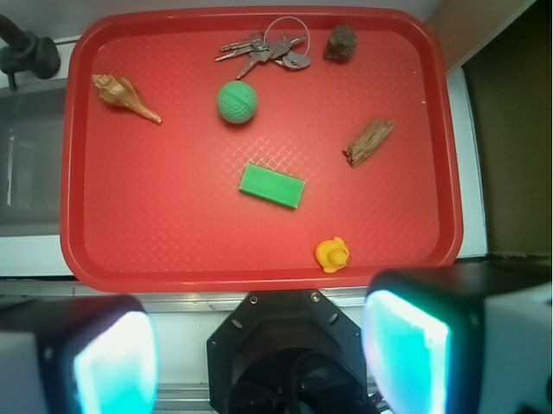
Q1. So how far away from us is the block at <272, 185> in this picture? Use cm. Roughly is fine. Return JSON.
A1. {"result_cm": 28}

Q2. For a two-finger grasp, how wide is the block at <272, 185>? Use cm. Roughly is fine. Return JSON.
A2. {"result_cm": 3}

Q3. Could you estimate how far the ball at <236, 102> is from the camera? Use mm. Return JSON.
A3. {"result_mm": 264}

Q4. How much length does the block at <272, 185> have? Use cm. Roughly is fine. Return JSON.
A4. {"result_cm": 6}

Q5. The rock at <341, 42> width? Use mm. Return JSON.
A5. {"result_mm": 29}

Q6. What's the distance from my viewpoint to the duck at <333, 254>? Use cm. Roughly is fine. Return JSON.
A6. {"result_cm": 27}

